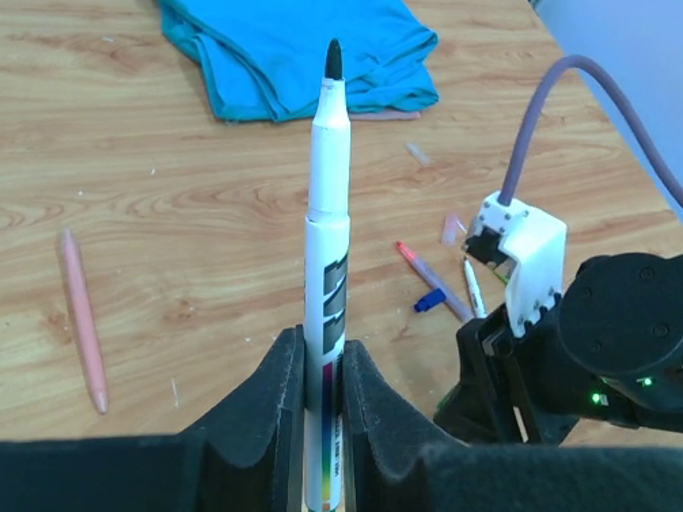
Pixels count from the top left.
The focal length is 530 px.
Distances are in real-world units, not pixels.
Measured point to point, the point at (539, 268) and the point at (418, 80) are 15 in apart.
Seen from the camera, the point at (539, 268) lies at a depth of 12 in.
The Euclidean distance from the point at (245, 459) to the point at (155, 59) measures 22 in.
The extra depth of the point at (38, 241) over the point at (245, 459) is 13 in.
Looking through the camera, the point at (418, 80) is about 25 in away.
